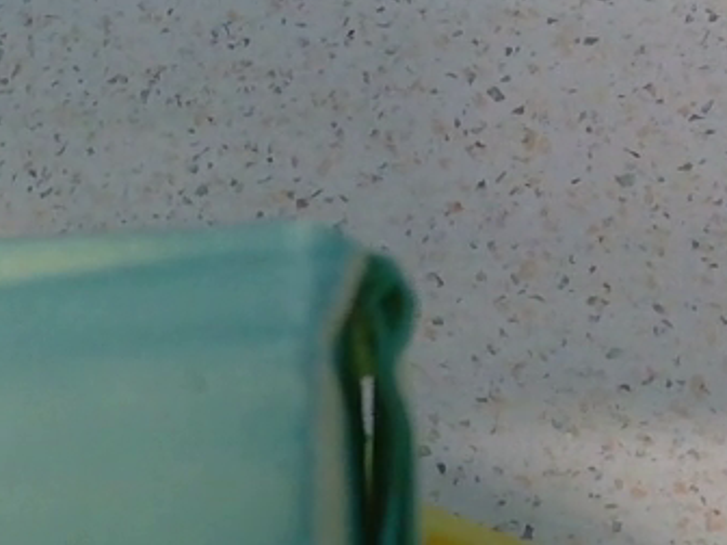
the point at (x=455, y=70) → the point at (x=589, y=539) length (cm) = 12.2
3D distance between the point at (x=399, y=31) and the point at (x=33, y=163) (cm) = 11.3
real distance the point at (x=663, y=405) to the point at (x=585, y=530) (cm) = 3.4
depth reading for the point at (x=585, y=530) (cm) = 19.6
